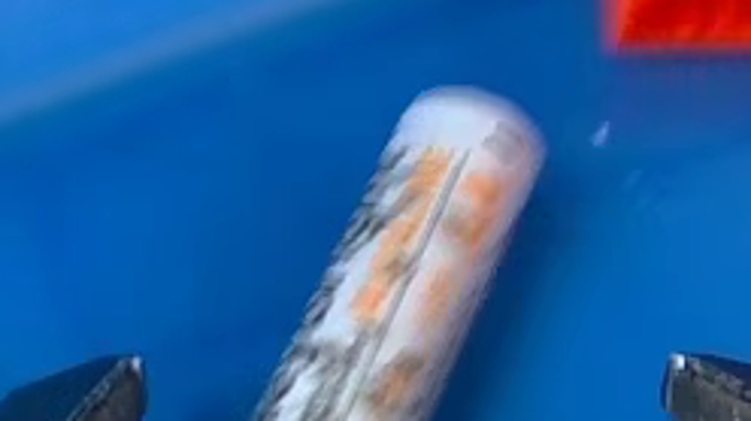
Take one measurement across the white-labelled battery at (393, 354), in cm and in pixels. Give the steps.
True size ~ 1.4 cm
Edges: (306, 316), (447, 378)
Size in the image = sqrt((447 - 306)**2 + (378 - 316)**2) = 154 px
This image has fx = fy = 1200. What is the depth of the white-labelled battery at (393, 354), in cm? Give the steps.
Distance = focal length * true size / size in the image = 1200 * 1.4 / 154 = 10.9 cm
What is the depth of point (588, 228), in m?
0.127
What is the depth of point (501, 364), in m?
0.121
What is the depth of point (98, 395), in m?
0.087
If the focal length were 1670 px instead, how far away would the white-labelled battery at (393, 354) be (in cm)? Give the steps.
Distance = focal length * true size / size in the image = 1670 * 1.4 / 154 = 15.2 cm
